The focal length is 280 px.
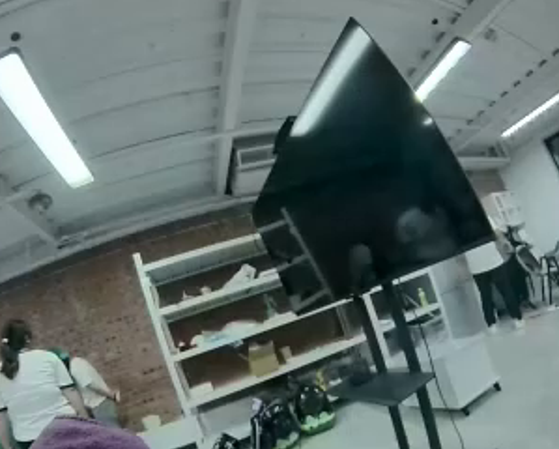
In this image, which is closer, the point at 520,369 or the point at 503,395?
the point at 503,395

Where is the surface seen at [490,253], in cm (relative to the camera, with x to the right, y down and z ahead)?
(253.3, 19.4, 302.5)

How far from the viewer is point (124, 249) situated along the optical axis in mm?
2956

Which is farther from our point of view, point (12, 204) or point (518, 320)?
point (518, 320)

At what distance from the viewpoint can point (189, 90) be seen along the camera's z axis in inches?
87.31

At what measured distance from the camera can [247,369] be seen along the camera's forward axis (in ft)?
8.932

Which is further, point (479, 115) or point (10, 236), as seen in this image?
point (479, 115)

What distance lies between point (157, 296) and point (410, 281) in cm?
303.7

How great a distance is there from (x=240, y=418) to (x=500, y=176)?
676.9 centimetres

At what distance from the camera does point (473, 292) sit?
3347 mm

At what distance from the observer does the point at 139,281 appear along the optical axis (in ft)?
9.355

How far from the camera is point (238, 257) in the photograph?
10.008 feet

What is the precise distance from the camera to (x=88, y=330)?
2490 mm

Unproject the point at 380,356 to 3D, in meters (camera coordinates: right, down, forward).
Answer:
(0.476, 0.578, 1.155)

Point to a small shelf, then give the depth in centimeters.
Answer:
[397, 390], 84.7 centimeters

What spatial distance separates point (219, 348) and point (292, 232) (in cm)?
197.6

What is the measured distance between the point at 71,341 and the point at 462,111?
5.977 metres

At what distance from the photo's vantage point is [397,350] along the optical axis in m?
2.983
